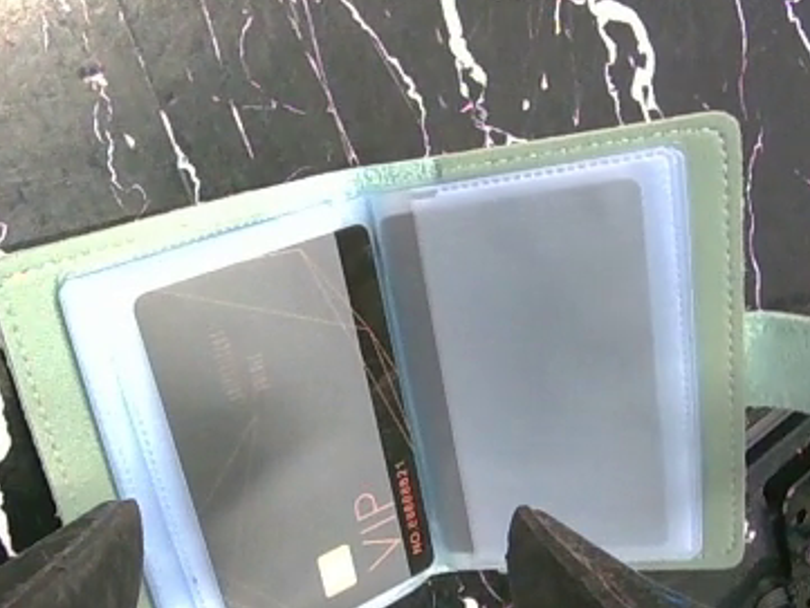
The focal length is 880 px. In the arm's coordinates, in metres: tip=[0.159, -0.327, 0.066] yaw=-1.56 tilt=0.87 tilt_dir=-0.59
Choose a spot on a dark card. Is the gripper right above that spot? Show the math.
Dark card: at (261, 416)
Going straight down, the gripper lands at: (215, 478)
Gap right in the picture ≈ 0.010 m
Gap up in the picture ≈ 0.012 m
Picture right, in the arm's axes = (cos(yaw), sin(yaw)) = (cos(-1.56), sin(-1.56)) = (0.011, -1.000)
Picture up, in the arm's axes = (-sin(yaw), cos(yaw)) = (1.000, 0.011)
Move = gap right × picture right + gap up × picture up = 0.010 × (0.011, -1.000) + 0.012 × (1.000, 0.011) = (0.012, -0.010) m
Goal = tip + move = (0.159, -0.327) + (0.012, -0.010) = (0.171, -0.337) m
Length of the move = √(0.012² + (-0.010)²) = 0.016 m
Lined up (within 0.02 m)? 0.016 < 0.02, so yes
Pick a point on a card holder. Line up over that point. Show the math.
Card holder: at (584, 357)
Going straight down, the gripper lands at: (215, 478)
Gap right in the picture ≈ 0.071 m
Gap up in the picture ≈ 0.024 m
Picture right, in the arm's axes = (cos(yaw), sin(yaw)) = (cos(-1.56), sin(-1.56)) = (0.011, -1.000)
Picture up, in the arm's axes = (-sin(yaw), cos(yaw)) = (1.000, 0.011)
Move = gap right × picture right + gap up × picture up = 0.071 × (0.011, -1.000) + 0.024 × (1.000, 0.011) = (0.025, -0.071) m
Goal = tip + move = (0.159, -0.327) + (0.025, -0.071) = (0.184, -0.398) m
Length of the move = √(0.025² + (-0.071)²) = 0.075 m
Already lined up (within 0.02 m)? 0.075 ≥ 0.02, so no
